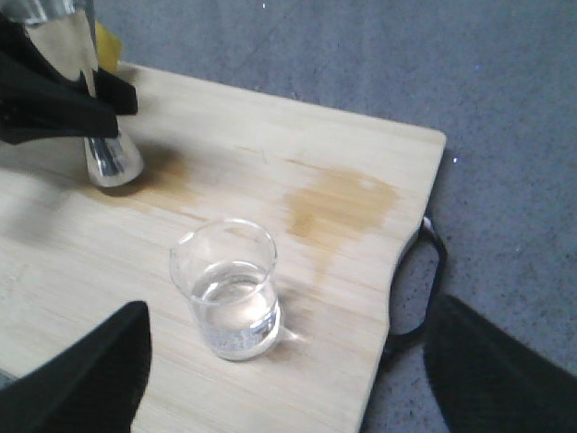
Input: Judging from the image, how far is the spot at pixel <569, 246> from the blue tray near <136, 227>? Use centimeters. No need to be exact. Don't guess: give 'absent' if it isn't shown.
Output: absent
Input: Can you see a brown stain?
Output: yes
